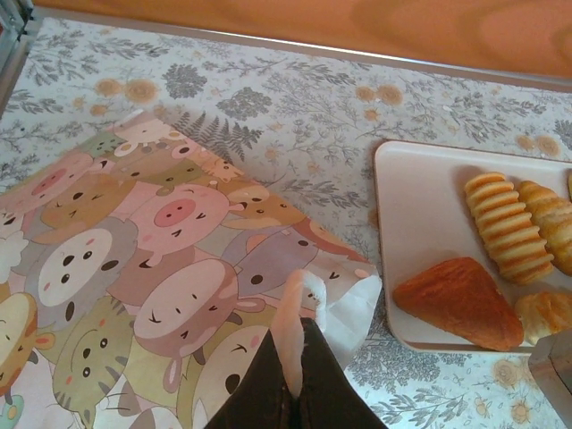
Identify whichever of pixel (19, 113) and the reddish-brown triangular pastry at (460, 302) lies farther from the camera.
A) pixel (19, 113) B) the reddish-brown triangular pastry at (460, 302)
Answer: A)
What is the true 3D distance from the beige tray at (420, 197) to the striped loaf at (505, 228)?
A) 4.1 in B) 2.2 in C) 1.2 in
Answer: A)
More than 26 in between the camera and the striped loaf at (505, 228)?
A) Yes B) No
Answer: B)
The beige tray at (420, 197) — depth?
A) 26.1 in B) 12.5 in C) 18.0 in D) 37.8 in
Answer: C)
